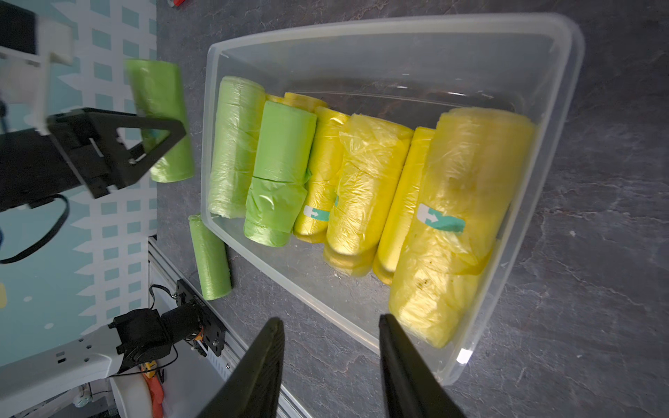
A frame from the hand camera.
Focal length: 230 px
<question>With depth held fixed, what translation aligns the gripper with the yellow roll at [475, 163]? Use cm. Count left and up as positive.</question>
<answer>-7.6, +5.0</answer>
<question>So how far away from us is the yellow roll at [475, 163] in this picture? Use cm.</question>
<answer>12.4</answer>
<question>distance from fingertips to the green roll at [207, 244]? Use cm.</question>
<answer>38.1</answer>
